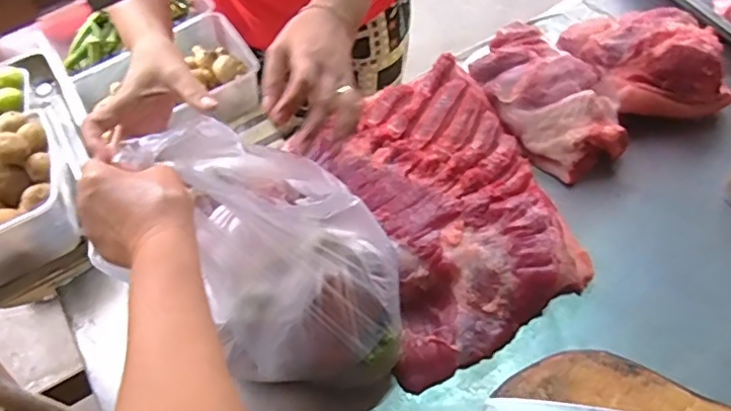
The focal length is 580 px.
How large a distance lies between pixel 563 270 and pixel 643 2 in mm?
515

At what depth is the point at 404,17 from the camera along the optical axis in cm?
101.1

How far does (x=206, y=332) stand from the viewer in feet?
1.159

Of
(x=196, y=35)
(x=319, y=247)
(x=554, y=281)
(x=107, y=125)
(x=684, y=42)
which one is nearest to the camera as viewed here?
(x=107, y=125)

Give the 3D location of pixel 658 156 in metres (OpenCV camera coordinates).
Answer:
(0.394, -0.066, 0.777)

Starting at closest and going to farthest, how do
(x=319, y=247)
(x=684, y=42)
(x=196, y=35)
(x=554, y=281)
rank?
(x=319, y=247)
(x=554, y=281)
(x=684, y=42)
(x=196, y=35)

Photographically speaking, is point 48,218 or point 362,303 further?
point 48,218

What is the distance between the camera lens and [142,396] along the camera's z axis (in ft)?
0.985

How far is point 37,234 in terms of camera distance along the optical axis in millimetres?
670

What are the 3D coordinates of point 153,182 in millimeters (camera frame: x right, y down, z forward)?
(-158, -17, 430)

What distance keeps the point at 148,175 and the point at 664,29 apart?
68.1cm

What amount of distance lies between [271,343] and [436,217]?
0.825 feet

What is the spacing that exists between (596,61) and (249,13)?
529 millimetres

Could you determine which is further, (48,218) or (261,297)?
(48,218)

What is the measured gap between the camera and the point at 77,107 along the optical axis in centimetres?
87.9

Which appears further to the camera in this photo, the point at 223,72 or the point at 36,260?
the point at 223,72

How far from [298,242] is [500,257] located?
10.11 inches

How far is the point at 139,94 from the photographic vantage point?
50.4cm

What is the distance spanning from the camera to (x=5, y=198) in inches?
29.50

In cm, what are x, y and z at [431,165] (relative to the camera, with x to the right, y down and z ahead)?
(8.4, -5.1, 73.1)

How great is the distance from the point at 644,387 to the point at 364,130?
1.441ft

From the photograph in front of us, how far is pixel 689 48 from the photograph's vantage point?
2.450ft

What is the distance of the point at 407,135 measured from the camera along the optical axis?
0.772 meters
